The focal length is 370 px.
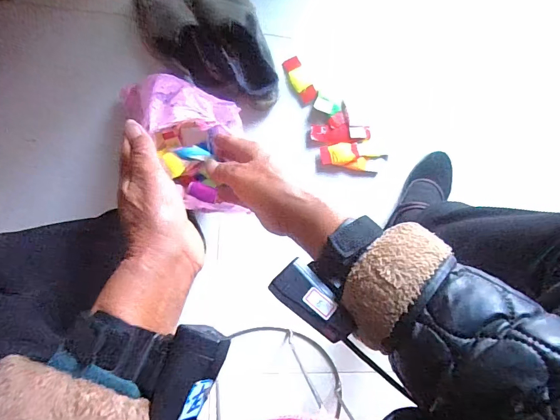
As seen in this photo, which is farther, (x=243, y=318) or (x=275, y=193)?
(x=243, y=318)

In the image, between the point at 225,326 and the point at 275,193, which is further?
the point at 225,326

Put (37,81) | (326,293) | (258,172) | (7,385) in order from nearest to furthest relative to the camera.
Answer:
(7,385), (326,293), (258,172), (37,81)

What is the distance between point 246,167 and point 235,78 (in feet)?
1.036

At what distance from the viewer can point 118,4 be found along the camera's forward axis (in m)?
0.570

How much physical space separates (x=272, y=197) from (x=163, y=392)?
162 mm

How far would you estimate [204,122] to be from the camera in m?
0.396

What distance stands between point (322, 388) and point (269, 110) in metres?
0.508

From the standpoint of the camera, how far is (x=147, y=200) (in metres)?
0.257

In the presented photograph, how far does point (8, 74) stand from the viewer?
548 millimetres

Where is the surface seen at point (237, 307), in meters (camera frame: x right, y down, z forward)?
(-0.075, 0.171, 0.654)

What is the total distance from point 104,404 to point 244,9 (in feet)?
1.920

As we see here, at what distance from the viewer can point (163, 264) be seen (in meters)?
0.252

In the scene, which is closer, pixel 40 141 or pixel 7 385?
pixel 7 385

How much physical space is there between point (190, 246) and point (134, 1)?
18.93 inches

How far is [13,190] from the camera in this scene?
1.848 ft

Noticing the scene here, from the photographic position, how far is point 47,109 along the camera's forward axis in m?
0.575

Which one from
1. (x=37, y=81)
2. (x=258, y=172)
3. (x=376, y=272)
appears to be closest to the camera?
(x=376, y=272)

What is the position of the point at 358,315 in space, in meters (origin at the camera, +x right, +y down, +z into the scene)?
(0.056, 0.075, 0.265)

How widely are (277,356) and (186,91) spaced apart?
490 millimetres

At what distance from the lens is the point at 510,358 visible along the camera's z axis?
210mm

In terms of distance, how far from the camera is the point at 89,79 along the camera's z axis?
0.583m

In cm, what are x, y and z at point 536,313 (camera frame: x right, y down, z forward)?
(15.7, 6.3, 22.8)
